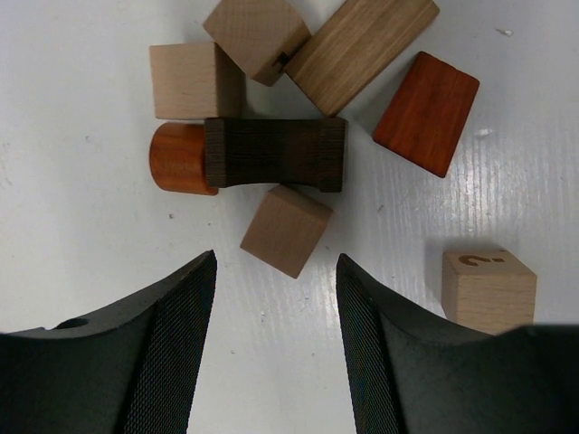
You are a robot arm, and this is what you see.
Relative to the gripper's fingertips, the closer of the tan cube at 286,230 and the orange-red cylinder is the tan cube.
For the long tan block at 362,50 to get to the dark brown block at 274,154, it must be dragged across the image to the left.
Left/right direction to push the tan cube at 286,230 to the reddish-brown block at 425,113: right.
